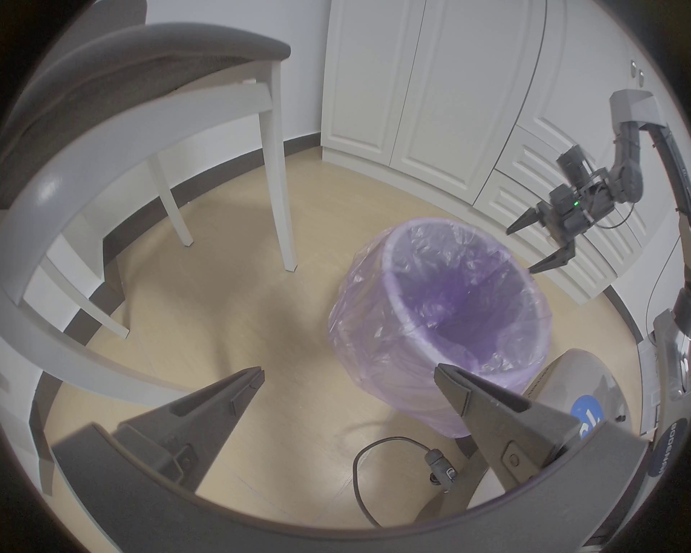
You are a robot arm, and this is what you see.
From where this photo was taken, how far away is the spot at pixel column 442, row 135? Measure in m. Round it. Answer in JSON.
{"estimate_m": 0.54}
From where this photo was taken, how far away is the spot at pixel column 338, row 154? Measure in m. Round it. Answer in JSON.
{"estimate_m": 0.85}
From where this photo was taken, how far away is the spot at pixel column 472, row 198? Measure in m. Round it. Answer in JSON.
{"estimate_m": 0.63}
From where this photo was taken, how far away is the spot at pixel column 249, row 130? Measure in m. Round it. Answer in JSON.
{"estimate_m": 0.66}
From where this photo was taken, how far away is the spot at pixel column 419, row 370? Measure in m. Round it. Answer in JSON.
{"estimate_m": 0.14}
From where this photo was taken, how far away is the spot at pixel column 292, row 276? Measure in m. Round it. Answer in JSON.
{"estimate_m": 0.45}
